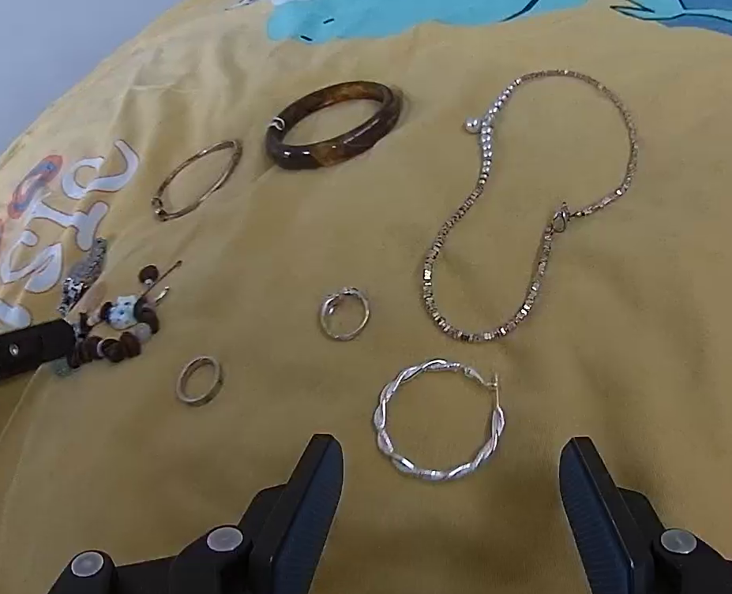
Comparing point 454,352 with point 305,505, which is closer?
point 305,505

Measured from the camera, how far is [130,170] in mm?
318

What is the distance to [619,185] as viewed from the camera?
0.561ft

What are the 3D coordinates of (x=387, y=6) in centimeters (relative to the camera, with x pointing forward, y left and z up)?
(36.1, -0.8, 24.5)

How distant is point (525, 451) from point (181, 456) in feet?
0.39

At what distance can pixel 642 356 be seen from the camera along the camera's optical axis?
12.8 cm

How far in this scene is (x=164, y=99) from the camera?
37.7cm

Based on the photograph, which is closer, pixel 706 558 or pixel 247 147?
pixel 706 558

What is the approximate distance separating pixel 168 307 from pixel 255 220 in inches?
2.26

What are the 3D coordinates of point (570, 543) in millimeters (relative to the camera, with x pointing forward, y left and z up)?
(106, -51, -64)

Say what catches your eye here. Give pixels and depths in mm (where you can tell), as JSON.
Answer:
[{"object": "gold chain necklace", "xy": [535, 210]}, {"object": "bedspread", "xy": [715, 336], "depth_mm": 121}, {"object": "twisted silver hoop", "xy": [440, 430]}]

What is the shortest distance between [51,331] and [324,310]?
0.14 m

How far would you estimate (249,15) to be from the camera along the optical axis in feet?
1.54

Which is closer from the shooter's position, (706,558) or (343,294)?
(706,558)

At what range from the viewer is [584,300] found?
147 mm

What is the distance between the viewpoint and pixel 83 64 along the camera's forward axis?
132.1cm

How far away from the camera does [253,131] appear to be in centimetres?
28.4

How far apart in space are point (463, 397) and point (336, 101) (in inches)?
7.81
